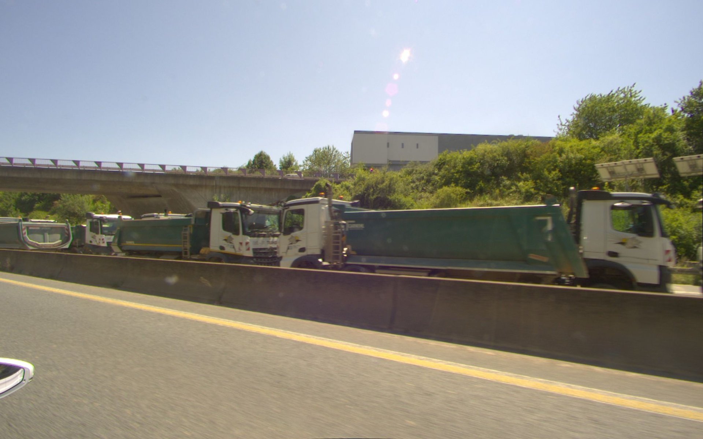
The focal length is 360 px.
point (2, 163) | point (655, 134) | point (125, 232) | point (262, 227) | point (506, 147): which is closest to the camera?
point (262, 227)

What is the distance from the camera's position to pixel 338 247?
36.1 feet

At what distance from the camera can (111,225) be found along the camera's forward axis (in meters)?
22.8

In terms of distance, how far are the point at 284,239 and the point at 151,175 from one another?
38.4 m

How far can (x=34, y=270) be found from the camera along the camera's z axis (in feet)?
42.2

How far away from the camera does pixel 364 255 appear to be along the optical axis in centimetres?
1046

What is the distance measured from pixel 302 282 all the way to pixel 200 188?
42.2 metres

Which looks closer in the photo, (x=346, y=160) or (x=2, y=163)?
(x=2, y=163)

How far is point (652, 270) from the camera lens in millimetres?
9056

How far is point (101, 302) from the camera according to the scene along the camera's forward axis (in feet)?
24.9

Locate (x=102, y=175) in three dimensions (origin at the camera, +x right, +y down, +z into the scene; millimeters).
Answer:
(-29478, -5751, 42533)

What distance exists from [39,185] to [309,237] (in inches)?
2020

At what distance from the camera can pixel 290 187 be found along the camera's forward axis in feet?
145

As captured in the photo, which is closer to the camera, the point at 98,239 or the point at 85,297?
the point at 85,297

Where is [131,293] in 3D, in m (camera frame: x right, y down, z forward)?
(-5.36, 1.59, 8.73)

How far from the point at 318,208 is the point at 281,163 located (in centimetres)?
5393

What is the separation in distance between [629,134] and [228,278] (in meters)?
41.8

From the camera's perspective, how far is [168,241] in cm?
1464

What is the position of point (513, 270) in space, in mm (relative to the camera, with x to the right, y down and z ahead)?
(3653, 972, 8135)

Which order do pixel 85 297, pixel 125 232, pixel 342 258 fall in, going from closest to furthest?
pixel 85 297, pixel 342 258, pixel 125 232

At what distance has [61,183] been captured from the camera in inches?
1791

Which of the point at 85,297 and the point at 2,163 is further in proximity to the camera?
the point at 2,163

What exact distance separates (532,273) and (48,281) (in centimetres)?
1354
